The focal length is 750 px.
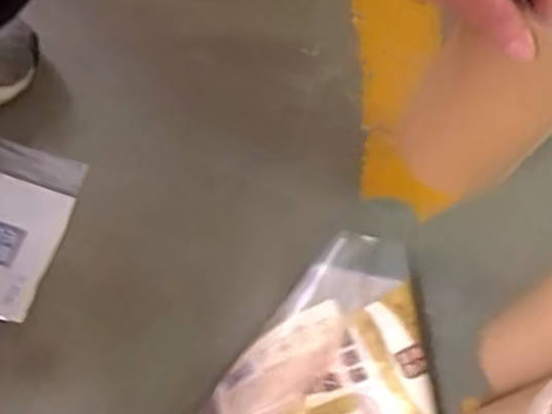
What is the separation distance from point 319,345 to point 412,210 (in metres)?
0.158

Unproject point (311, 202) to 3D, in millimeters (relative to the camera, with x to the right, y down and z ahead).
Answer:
(31, -3, 662)

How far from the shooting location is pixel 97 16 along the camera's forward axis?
0.732 m

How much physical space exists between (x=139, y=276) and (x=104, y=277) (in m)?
0.030

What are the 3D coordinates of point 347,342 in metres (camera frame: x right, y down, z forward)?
(0.058, 0.112, 0.608)

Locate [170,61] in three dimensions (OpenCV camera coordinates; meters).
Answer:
(-0.100, -0.136, 0.718)

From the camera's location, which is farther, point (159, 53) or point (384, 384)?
point (159, 53)

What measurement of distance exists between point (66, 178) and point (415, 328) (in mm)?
325

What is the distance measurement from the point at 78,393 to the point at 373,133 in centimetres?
34.4

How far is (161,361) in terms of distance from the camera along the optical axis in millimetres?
611

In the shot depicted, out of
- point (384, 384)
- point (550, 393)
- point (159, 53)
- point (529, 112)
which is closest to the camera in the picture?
point (550, 393)

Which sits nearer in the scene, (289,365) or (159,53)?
(289,365)

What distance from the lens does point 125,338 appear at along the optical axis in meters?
0.621

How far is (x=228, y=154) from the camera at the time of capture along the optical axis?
2.262ft

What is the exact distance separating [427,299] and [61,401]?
31.1 cm

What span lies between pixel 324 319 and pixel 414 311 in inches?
3.08

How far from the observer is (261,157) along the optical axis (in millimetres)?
686

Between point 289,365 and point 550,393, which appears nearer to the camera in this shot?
point 550,393

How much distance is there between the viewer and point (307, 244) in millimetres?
647

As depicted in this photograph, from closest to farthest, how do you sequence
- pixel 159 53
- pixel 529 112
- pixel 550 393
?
pixel 550 393 → pixel 529 112 → pixel 159 53

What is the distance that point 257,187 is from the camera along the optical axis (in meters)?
0.675

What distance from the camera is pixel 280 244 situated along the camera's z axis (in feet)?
2.135

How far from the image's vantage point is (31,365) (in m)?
0.608
